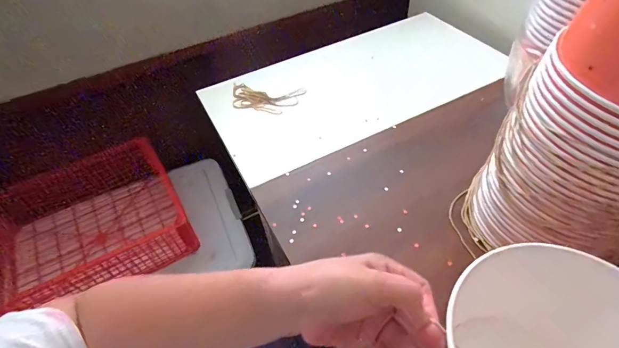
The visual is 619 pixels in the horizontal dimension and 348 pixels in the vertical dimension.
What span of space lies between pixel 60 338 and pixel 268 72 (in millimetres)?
592

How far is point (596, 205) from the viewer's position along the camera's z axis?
295 mm

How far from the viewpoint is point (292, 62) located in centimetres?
74.7

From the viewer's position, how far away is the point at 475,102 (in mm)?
619

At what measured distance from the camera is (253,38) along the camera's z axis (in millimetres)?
922

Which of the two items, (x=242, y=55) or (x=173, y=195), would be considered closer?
(x=242, y=55)

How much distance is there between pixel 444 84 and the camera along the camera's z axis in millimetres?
717

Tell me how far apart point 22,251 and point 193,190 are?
0.477m

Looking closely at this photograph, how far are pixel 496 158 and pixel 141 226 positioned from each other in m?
0.938

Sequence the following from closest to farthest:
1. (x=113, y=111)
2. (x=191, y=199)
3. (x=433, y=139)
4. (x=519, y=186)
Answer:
(x=519, y=186) → (x=433, y=139) → (x=113, y=111) → (x=191, y=199)

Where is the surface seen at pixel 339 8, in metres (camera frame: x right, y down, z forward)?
(0.083, -0.466, 0.964)

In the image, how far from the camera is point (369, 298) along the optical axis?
0.765ft

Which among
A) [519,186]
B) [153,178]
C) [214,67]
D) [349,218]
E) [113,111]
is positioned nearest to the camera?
[519,186]

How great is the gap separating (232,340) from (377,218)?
24.8 centimetres

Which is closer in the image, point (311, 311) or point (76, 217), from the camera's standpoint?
point (311, 311)

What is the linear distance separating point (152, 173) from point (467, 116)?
2.785ft

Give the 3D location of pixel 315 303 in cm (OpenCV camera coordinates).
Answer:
(0.4, 8.9, 23.4)

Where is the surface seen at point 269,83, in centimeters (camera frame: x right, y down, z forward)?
(-8.6, -19.4, 72.9)

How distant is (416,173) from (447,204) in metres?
0.065

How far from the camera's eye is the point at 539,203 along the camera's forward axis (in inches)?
13.18

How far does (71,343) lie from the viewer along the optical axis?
25.5 cm

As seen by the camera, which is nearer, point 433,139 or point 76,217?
point 433,139

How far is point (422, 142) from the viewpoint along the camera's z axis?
1.787ft
